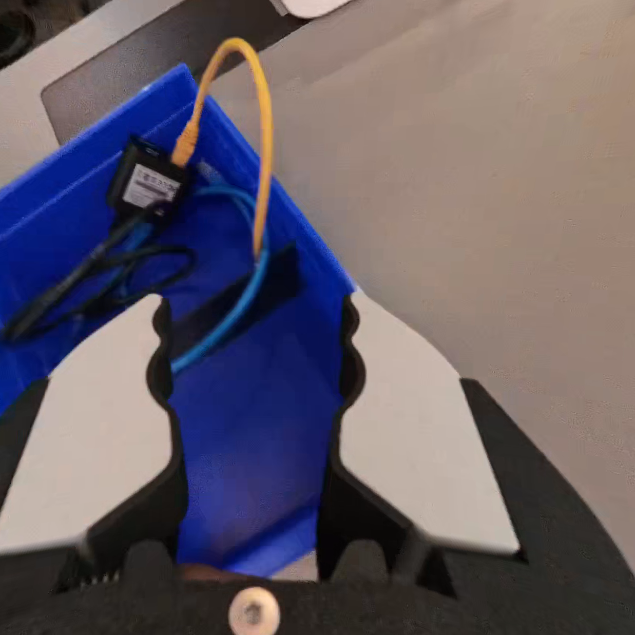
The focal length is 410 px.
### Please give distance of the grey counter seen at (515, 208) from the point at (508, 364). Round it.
The distance is about 0.12m.

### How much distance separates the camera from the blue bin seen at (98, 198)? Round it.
It's about 0.30m away.

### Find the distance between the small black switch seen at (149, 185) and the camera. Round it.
It's about 0.29m away.

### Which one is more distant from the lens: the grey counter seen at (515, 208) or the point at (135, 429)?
It would be the grey counter seen at (515, 208).

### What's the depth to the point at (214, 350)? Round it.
Looks like 0.32m.

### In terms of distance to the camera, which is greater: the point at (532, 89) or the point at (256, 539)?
Farther: the point at (532, 89)

